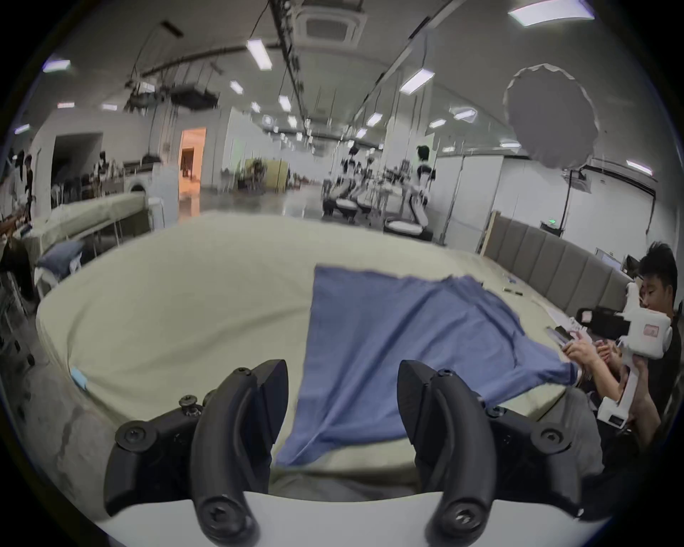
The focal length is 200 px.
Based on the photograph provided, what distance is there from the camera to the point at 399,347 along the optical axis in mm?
299

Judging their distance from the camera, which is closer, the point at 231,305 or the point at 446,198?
the point at 231,305

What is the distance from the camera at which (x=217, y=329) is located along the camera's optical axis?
0.258 metres

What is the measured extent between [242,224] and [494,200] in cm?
314.9

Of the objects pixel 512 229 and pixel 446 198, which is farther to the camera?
pixel 446 198

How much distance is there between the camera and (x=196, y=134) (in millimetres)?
4619

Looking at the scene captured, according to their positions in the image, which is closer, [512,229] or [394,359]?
[394,359]

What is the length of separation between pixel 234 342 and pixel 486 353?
0.438m

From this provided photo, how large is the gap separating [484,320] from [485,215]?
9.488ft

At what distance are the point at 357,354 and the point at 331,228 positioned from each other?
713mm

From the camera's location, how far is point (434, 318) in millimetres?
388

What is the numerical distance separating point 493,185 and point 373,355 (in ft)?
10.787

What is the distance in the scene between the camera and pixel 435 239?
3618 mm

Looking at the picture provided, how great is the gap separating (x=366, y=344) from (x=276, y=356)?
131 mm

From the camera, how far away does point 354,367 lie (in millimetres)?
252

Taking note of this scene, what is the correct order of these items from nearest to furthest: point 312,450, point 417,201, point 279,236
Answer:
point 312,450
point 279,236
point 417,201

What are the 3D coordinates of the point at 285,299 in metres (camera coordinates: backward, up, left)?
(-0.362, -0.046, 0.105)

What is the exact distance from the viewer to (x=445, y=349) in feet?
1.010

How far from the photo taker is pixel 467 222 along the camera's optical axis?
289.6 centimetres

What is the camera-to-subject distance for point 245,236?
0.610 meters

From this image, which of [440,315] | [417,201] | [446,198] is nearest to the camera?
[440,315]

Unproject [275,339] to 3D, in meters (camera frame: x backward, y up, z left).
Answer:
(-0.270, -0.093, 0.096)

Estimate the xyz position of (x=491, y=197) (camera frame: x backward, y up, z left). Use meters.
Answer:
(-2.316, 1.134, -2.193)
